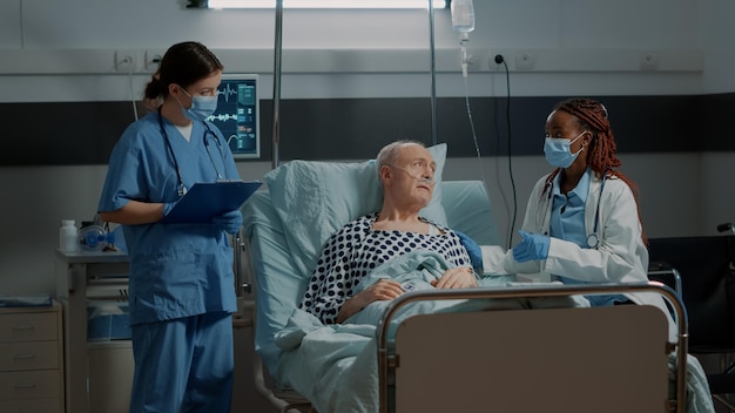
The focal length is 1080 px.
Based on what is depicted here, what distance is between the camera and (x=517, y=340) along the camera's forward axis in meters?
2.56

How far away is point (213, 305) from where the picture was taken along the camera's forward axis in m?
3.27

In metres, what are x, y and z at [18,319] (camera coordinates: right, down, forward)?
(-1.25, 0.40, 3.86)

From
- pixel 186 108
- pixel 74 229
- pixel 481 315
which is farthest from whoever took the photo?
pixel 74 229

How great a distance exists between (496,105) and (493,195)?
15.2 inches

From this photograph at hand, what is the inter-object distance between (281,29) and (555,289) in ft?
6.04

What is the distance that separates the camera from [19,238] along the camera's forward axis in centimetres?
424

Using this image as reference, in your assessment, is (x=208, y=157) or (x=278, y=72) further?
(x=278, y=72)

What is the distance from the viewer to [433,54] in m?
4.28

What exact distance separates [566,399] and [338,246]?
110cm

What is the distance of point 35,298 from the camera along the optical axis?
3.99m

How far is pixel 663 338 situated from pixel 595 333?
0.59 ft

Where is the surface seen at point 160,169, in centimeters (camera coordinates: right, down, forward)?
(-62, -11, 324)

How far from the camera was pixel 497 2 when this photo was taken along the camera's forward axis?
15.1ft

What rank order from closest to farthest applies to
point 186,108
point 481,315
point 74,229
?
point 481,315 → point 186,108 → point 74,229

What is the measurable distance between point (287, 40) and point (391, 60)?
437 millimetres

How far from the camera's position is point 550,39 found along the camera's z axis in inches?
184

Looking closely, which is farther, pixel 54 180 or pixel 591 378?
pixel 54 180

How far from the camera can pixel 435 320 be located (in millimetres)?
2514

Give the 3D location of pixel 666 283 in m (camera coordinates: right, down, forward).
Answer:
(1.10, 0.28, 3.98)

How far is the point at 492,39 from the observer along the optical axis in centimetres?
461

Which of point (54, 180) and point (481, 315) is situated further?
point (54, 180)

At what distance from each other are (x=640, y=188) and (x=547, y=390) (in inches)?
94.8
